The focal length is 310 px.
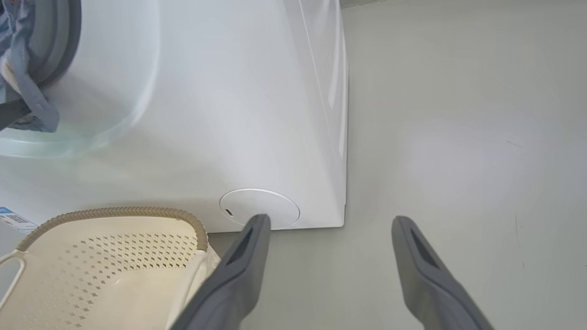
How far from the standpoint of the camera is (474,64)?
1.993ft

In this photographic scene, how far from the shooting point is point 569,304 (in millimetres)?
298

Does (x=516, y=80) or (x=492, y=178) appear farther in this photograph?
(x=516, y=80)

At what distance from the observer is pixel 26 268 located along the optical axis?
0.407m

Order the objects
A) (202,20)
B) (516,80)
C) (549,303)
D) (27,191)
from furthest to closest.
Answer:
(516,80)
(27,191)
(549,303)
(202,20)

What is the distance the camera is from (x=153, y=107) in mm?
303

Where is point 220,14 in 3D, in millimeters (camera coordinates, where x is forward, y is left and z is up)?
(228, 52, 108)

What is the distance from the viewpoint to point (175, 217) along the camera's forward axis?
1.259ft

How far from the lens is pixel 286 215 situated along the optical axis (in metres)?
0.423

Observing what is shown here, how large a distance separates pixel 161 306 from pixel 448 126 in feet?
1.757

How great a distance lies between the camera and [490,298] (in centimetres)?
32.6

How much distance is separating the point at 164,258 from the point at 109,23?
1.061ft

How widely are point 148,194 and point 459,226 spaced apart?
0.412 m

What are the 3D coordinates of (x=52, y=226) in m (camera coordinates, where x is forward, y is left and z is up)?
(0.420, 0.315, -0.081)

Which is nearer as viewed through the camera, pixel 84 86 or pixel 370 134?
pixel 84 86

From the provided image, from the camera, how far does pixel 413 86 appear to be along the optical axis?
61.3cm

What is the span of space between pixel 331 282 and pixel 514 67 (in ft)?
1.800
